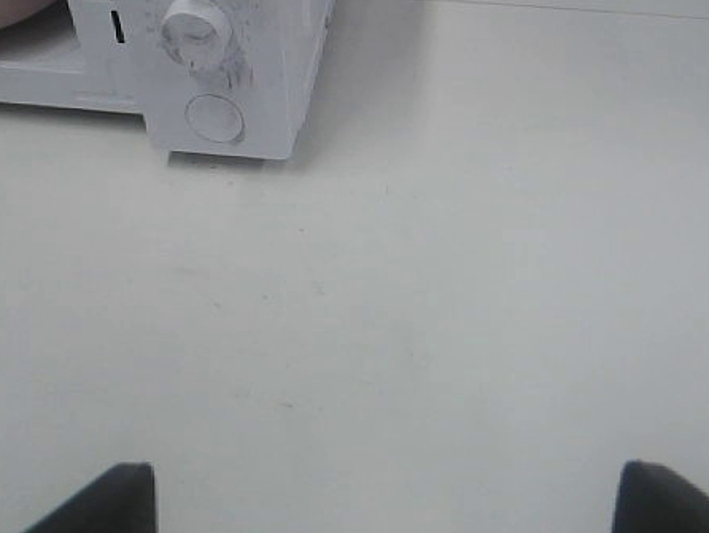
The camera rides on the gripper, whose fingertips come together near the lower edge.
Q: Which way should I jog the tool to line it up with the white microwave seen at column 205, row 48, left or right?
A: Left
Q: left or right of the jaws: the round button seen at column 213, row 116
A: Left
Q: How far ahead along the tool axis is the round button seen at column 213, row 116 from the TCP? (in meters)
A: 0.409 m
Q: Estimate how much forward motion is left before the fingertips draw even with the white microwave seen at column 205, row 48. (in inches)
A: 14.4 in
